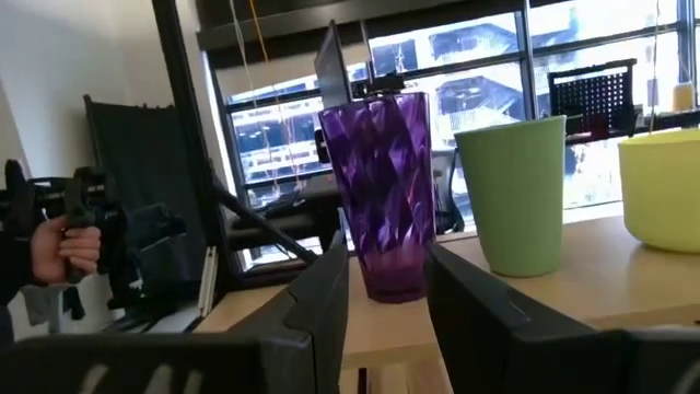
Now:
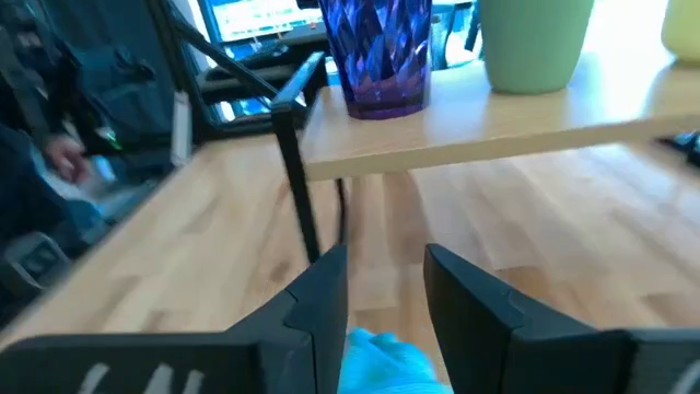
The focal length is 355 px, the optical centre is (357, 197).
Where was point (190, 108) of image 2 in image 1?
[217, 260]
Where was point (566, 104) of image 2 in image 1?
[554, 291]
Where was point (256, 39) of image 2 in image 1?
[276, 183]
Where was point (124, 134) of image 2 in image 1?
[150, 283]
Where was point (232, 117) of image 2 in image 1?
[251, 264]
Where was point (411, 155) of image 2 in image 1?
[423, 348]
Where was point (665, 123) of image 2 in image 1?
[640, 316]
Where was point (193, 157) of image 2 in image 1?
[213, 308]
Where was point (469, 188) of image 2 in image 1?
hidden
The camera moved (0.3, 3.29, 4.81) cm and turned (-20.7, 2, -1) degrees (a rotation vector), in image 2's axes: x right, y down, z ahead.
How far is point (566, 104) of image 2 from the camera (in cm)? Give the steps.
Match in image 1: (554, 291)
Lens distortion: small
Without the rotation = (554, 291) rotated by (20.7, -2, 1) degrees = (532, 163)
Shift in y = 163 − 104 = 59 px
Pixels from centre = 163 − 197 = -34 px
Depth = (focal length × move down − pixels from centre × move ahead) / shift = (355 × 3.29 − (-34) × 4.81) / 59 = (1167.95 − (-163.54)) / 59 = 1331.49 / 59 = 22.6 cm
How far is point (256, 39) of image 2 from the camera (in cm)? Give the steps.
Match in image 1: (276, 183)
Lens distortion: small
Without the rotation = (276, 183) rotated by (20.7, -2, 1) degrees = (257, 44)
Shift in y = 44 − 39 = 5 px, too small to triangulate
Depth by eye ≈ 367.7 cm
